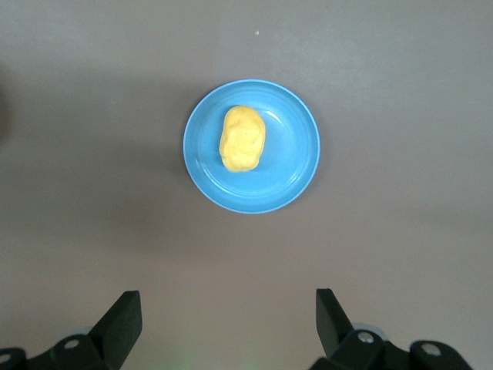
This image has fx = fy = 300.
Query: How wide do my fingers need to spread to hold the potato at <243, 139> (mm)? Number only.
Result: 61
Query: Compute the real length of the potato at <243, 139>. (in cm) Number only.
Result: 9.1
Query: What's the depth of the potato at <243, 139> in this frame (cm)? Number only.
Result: 40.6
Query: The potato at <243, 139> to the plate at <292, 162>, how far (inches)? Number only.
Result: 3.6
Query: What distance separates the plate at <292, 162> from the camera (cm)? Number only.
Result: 45.3
